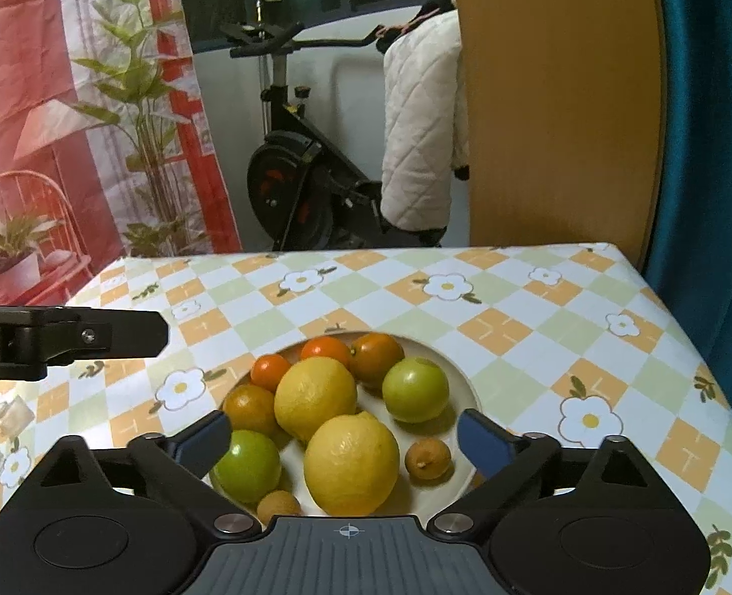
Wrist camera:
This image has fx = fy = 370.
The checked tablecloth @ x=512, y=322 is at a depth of 34.7 centimetres.
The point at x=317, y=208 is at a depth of 129.8 centimetres.
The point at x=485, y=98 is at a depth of 49.5 centimetres.
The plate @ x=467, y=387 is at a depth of 25.6 centimetres.
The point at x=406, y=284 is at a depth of 42.6 centimetres.
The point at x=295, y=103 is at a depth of 119.6 centimetres.
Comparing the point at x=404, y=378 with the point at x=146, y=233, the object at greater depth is the point at x=146, y=233.
